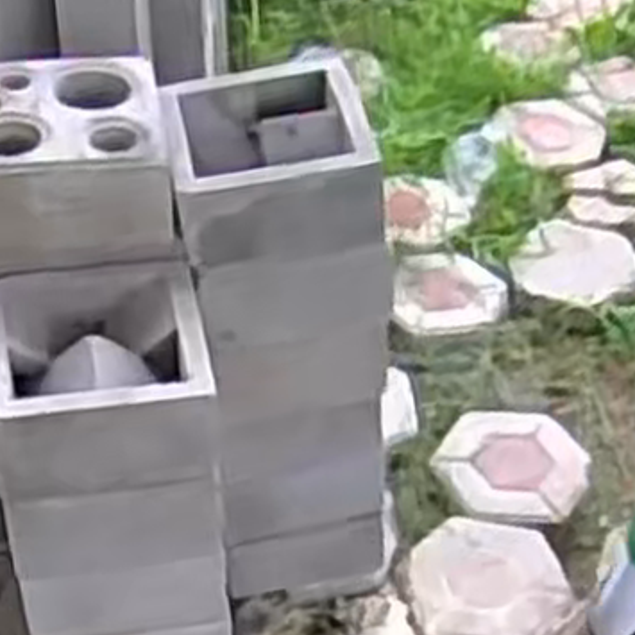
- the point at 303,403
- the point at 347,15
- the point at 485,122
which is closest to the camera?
the point at 303,403

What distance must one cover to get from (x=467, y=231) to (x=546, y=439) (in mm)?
458

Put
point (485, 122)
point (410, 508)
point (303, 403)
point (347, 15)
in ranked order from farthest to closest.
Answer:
point (347, 15) > point (485, 122) > point (410, 508) > point (303, 403)

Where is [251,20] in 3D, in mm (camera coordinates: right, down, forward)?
(-119, -521, 2526)

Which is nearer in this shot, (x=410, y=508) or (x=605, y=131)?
(x=410, y=508)

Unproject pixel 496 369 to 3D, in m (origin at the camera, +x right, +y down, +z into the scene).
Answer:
(0.258, 0.077, 2.040)

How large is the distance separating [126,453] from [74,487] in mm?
57

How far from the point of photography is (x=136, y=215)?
1.32 meters

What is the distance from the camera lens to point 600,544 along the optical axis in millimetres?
1785

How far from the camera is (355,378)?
148.7 centimetres

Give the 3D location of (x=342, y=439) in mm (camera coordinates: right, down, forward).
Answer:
(28, 135, 1542)

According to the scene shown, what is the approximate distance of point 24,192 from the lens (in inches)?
50.65

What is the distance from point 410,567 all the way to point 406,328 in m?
0.43

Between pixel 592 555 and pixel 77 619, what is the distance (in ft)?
2.33

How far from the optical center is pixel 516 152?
92.95 inches

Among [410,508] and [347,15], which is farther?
[347,15]

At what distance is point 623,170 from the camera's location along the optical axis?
231.8 cm

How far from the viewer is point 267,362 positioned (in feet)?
4.77

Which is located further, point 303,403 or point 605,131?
point 605,131

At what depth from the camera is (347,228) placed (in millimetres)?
1371

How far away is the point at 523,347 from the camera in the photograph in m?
2.07

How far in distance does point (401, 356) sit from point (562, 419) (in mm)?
241

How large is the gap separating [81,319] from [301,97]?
329 millimetres
